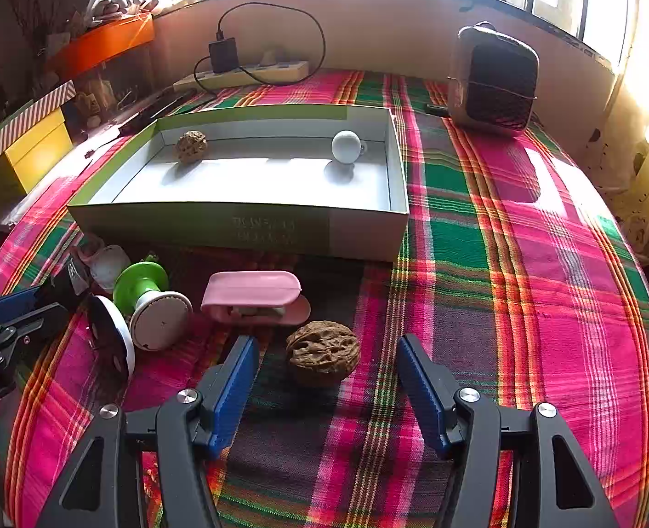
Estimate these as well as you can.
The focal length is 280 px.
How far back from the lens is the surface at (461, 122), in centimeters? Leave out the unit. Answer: 27.9
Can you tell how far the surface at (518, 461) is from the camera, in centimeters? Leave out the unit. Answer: 5.4
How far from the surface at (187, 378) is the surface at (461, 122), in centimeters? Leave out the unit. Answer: 35.8
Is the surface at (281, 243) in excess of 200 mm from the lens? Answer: No
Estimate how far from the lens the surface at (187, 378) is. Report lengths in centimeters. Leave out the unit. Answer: 11.3
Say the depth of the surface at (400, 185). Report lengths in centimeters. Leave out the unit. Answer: 15.0
